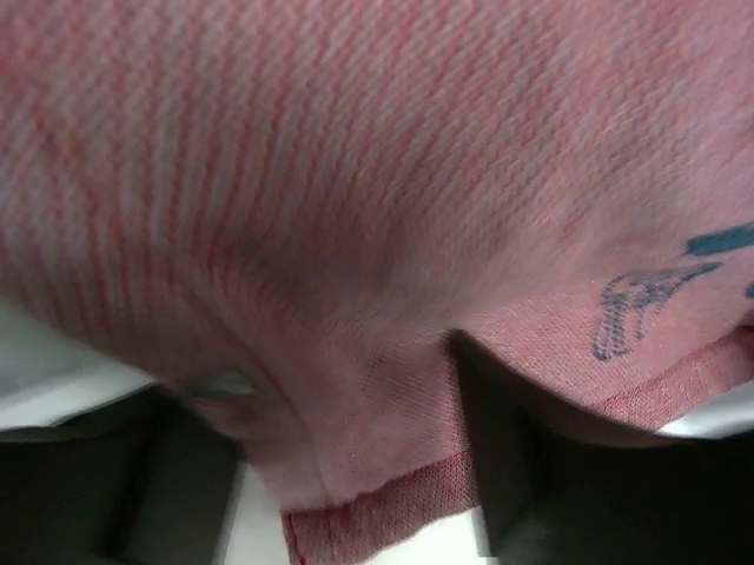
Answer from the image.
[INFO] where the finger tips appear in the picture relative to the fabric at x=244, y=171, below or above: below
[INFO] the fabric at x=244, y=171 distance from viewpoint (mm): 77
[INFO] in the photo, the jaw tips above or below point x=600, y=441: above
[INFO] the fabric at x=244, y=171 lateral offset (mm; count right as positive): -16
